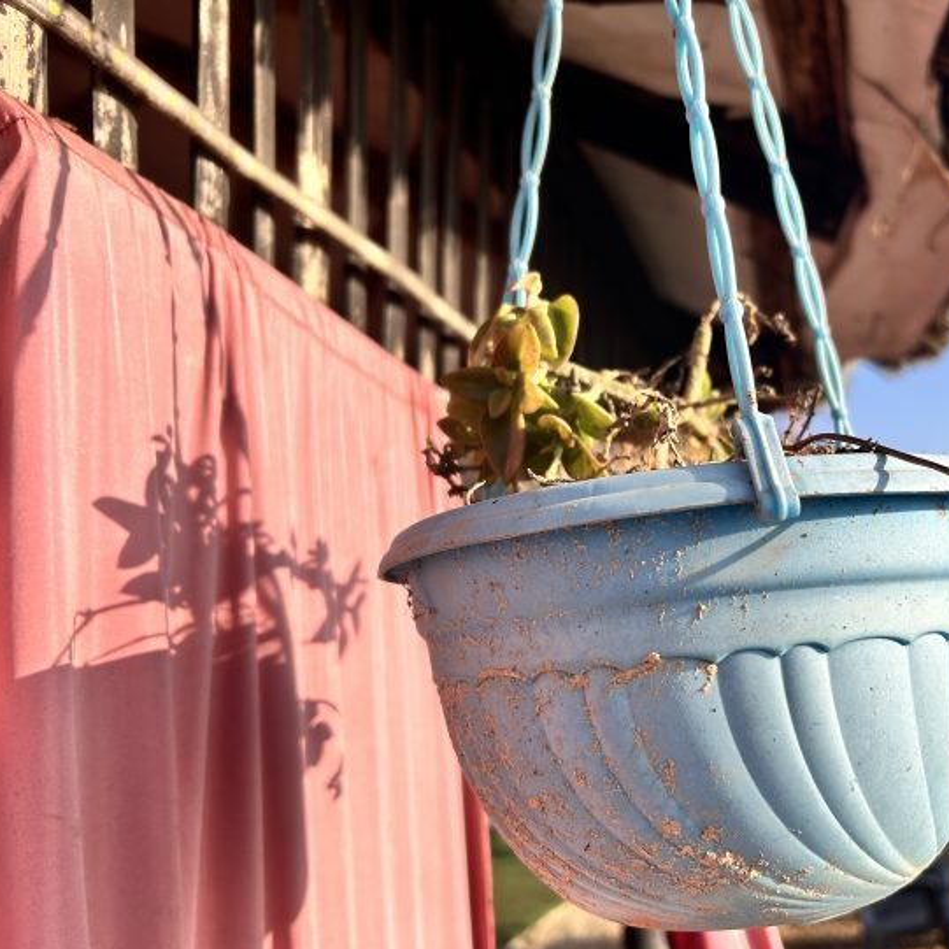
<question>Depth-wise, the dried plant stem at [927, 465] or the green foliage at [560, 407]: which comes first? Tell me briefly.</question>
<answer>Looks like the dried plant stem.</answer>
